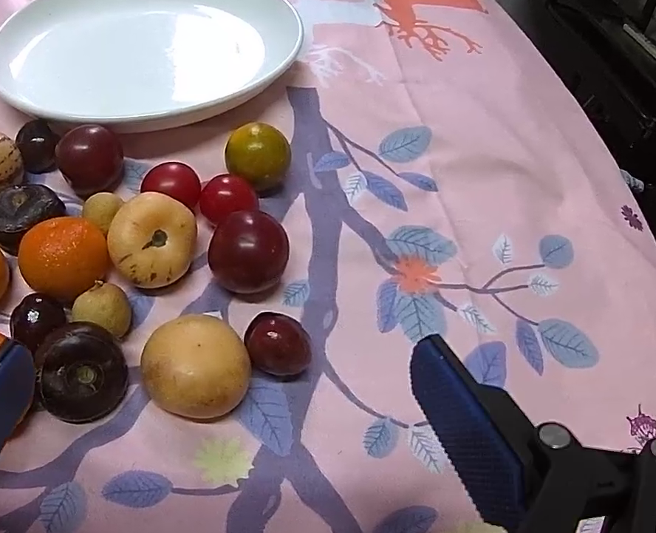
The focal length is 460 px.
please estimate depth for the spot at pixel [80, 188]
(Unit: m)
0.223 m.
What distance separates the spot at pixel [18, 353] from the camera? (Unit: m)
0.089 m.
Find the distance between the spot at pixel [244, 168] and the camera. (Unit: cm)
24.2 cm.
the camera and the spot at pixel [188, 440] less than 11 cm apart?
Nope.
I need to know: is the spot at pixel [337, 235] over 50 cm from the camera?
Nope.
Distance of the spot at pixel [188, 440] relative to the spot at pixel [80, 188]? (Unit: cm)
15.0 cm.
